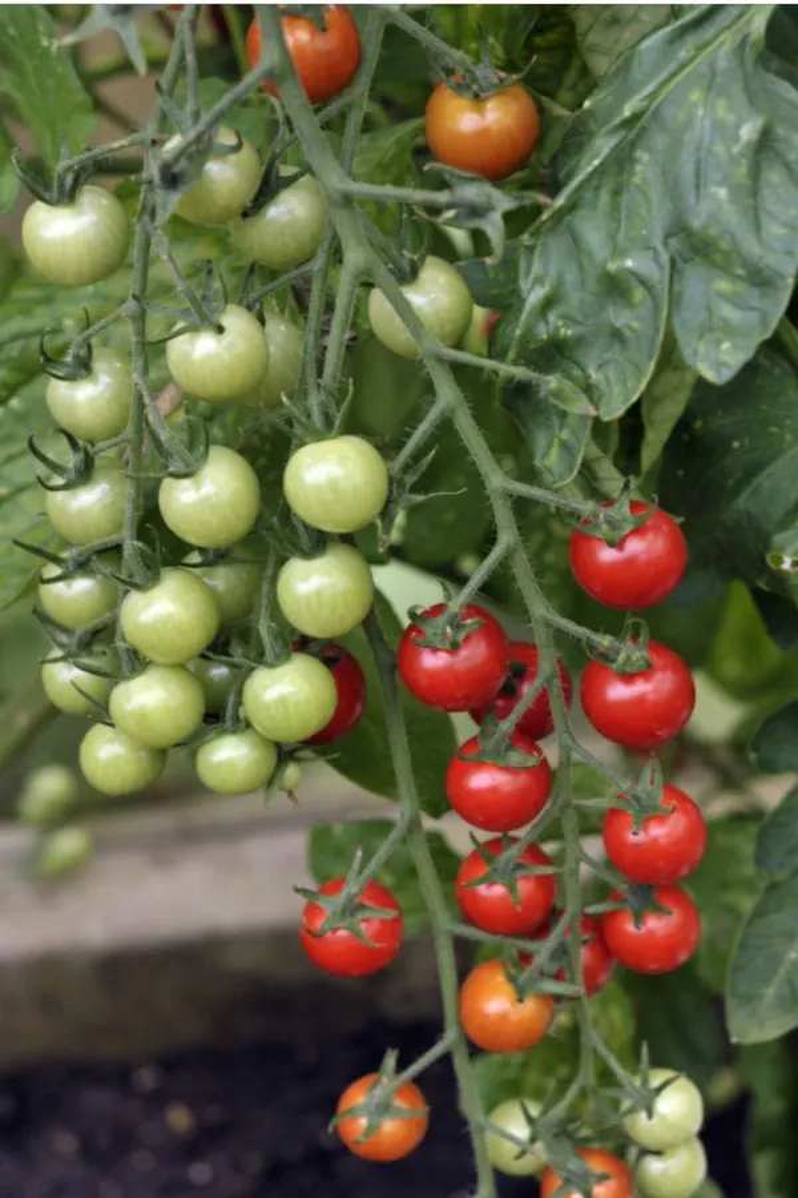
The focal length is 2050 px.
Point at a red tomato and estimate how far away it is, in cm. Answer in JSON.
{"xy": [640, 699], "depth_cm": 51.3}
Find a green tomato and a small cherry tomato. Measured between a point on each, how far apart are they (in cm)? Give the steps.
Green tomato: at (428, 306), depth ≈ 48.7 cm
Small cherry tomato: at (482, 129), depth ≈ 50.8 cm
Offset in the image plane ≈ 4.9 cm
Depth offset = 50.8 − 48.7 = 2.1 cm
Straight-line distance = √(offset in the image plane² + depth offset²) = √(4.9² + 2.1²) = 5.3 cm
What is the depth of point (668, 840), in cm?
52.2
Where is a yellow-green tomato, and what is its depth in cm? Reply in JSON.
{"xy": [77, 237], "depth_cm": 47.5}
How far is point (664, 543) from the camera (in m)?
0.50
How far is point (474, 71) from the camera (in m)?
0.50
